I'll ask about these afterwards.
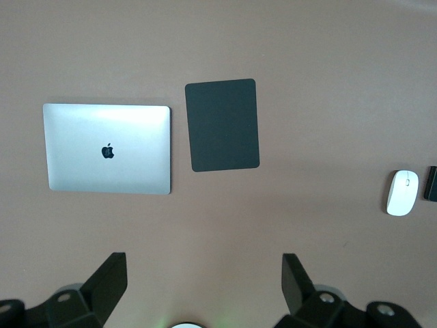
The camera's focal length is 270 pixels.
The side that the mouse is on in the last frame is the right.
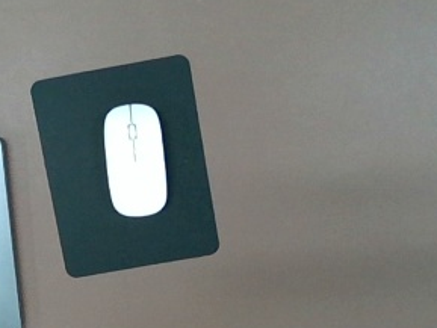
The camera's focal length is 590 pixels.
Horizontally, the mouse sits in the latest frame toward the left.
